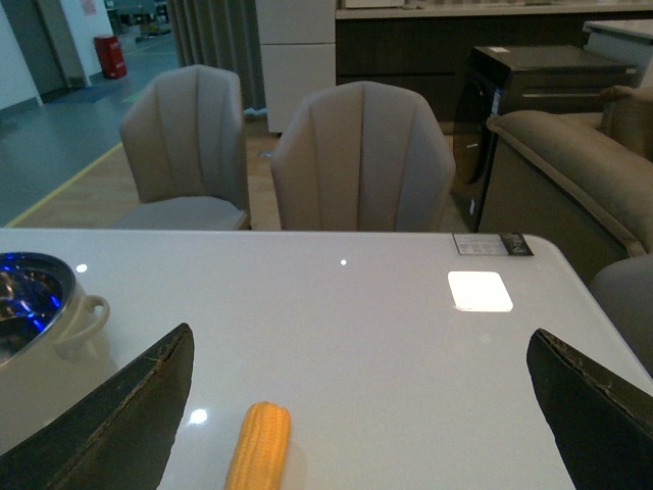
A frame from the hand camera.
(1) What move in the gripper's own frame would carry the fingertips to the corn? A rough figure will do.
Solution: Left by 7 centimetres, down by 28 centimetres, forward by 15 centimetres.
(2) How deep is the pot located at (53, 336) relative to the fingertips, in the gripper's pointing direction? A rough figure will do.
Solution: Around 22 centimetres.
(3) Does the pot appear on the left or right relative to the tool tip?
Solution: Left.
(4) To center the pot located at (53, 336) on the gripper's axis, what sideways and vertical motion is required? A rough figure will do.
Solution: Left by 28 centimetres, down by 20 centimetres.
